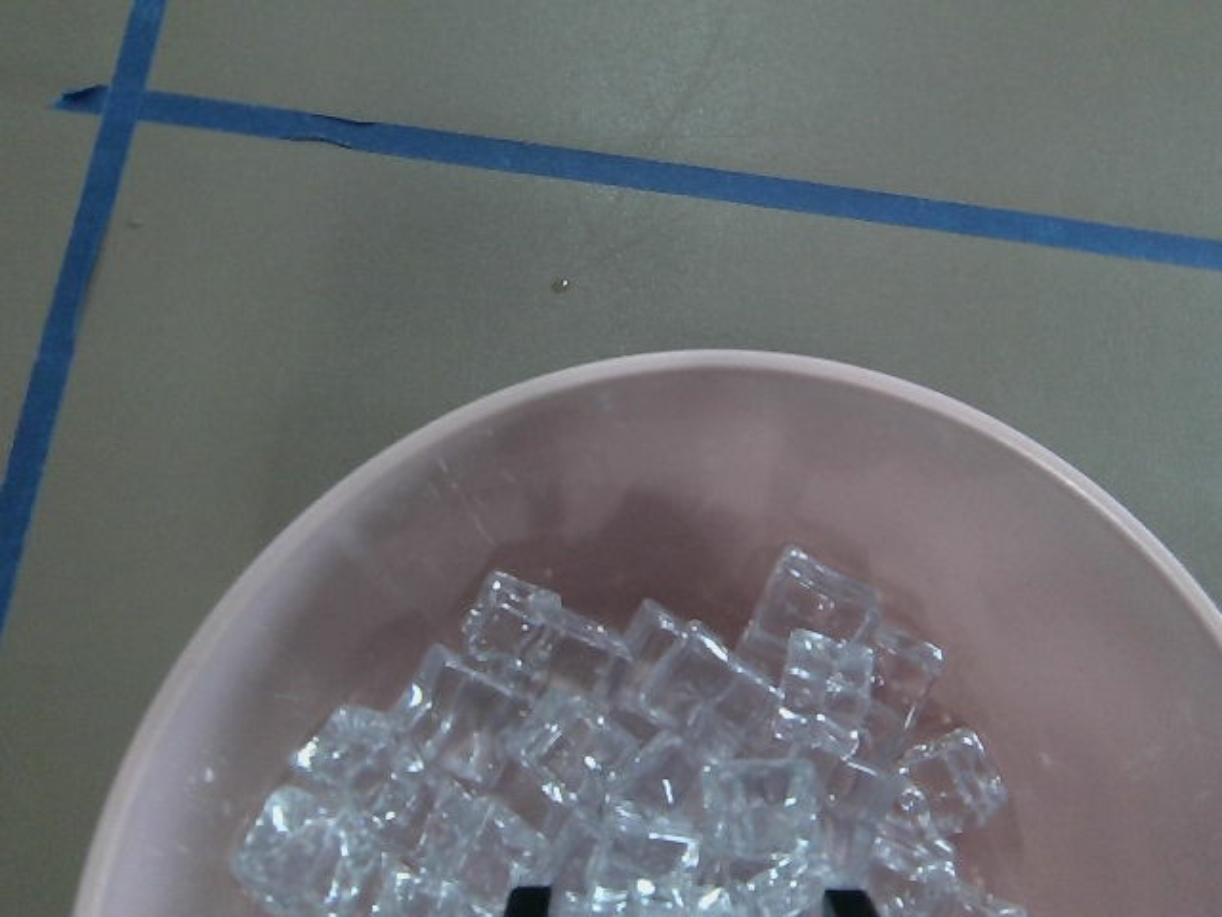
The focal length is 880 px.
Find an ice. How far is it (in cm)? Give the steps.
Position in the image: (951, 768)
Edges: (933, 741), (977, 824)
Span in the image = sqrt((977 - 933)**2 + (824 - 741)**2) = 94 px
Real span ~ 2.2 cm
Distance = focal length * real span / span in the image = 880 * 2.2 / 94 = 20.6 cm
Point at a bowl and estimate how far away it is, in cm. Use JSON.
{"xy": [631, 478], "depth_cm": 19.1}
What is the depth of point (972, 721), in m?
0.21
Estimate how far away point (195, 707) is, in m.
0.14
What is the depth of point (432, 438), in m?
0.15
